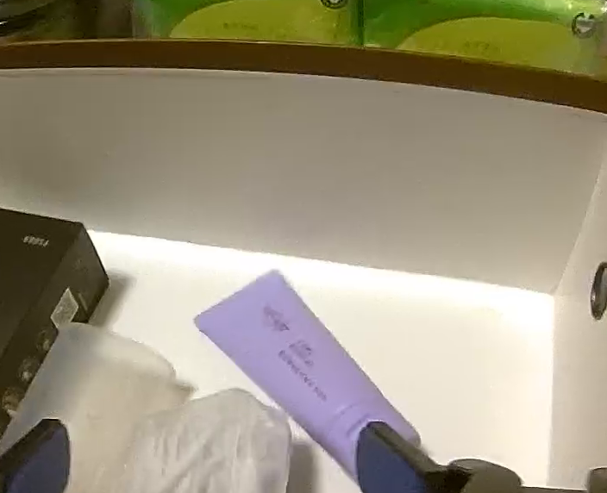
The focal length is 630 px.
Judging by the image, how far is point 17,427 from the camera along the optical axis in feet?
0.761

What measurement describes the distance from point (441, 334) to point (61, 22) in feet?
0.901

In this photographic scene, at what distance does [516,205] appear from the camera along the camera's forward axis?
250mm

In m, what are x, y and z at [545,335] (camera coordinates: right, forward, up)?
(0.109, 0.273, -0.038)

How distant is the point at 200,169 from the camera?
27.3cm

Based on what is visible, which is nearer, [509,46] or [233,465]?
[233,465]

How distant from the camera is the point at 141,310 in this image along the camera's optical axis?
0.291 meters

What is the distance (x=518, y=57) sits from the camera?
1.039 feet

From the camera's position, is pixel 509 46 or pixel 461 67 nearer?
pixel 461 67

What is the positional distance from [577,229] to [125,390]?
7.86 inches

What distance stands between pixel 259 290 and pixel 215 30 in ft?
0.513

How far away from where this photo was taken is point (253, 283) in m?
0.295

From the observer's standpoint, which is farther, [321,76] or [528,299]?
[528,299]

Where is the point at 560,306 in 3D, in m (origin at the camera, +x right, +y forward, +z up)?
(0.114, 0.268, -0.025)

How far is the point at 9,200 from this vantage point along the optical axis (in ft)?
1.047

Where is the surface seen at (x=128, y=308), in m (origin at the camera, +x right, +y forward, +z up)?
(-0.081, 0.291, -0.029)

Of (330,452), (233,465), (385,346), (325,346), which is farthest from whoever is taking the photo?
(385,346)

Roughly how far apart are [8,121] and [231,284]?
0.130 m

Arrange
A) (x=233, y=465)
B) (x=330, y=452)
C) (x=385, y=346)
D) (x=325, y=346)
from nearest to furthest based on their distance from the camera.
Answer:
(x=233, y=465) → (x=330, y=452) → (x=325, y=346) → (x=385, y=346)

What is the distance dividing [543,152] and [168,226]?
0.577 feet

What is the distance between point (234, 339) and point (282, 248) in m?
0.052

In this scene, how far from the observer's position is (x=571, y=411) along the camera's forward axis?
223 mm

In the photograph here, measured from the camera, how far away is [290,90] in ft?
0.766
